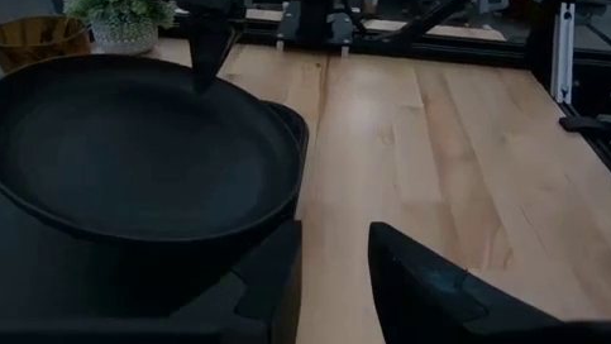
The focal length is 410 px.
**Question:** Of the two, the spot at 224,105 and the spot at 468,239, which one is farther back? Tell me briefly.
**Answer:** The farther one is the spot at 224,105.

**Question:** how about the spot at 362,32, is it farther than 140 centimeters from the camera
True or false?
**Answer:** False.

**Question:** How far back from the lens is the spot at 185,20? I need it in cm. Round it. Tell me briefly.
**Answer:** I'd estimate 40 centimeters.

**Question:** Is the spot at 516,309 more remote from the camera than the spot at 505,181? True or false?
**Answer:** False.

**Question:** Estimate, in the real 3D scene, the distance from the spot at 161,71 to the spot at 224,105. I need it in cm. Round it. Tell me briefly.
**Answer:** Best guess: 7 centimeters.

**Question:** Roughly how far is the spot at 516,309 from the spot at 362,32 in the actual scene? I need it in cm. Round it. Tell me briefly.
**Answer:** They're about 70 centimeters apart.

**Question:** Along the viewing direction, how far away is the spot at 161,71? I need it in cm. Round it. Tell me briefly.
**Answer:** It's roughly 40 centimeters from the lens.

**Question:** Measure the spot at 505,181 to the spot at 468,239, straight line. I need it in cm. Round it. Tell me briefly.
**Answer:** ~11 centimeters

